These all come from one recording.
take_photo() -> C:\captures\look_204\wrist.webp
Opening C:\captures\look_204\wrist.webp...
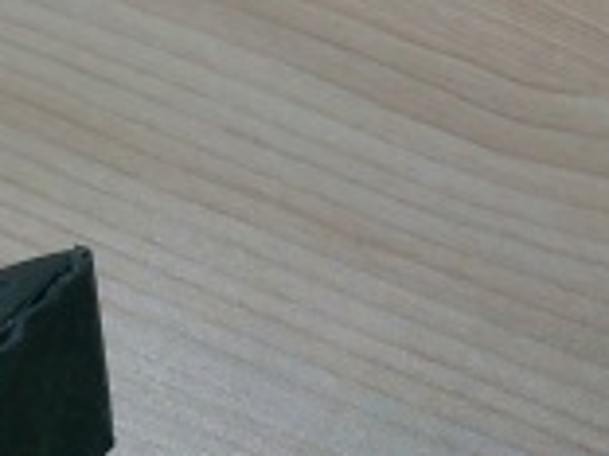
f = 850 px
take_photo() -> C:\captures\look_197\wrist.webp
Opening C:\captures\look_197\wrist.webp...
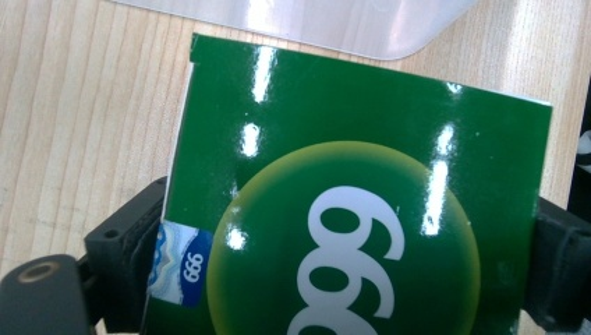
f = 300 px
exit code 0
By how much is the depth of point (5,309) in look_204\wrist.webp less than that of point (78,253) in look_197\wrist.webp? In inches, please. 2.1 inches.
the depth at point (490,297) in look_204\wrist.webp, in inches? Approximately 5.6 inches.
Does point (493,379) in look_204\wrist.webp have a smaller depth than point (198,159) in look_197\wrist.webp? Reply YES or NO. NO.
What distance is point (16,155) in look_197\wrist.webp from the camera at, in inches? Approximately 5.2 inches.
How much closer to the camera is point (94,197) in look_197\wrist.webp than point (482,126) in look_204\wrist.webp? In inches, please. 1.2 inches.
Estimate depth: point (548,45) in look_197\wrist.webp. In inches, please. Approximately 5.5 inches.
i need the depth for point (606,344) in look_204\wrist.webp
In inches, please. Approximately 5.4 inches.
